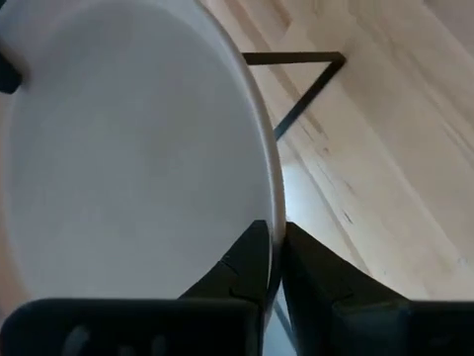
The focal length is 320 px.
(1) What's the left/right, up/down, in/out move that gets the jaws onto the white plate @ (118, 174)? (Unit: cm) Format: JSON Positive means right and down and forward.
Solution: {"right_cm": -6.9, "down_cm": -0.9, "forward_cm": 3.9}
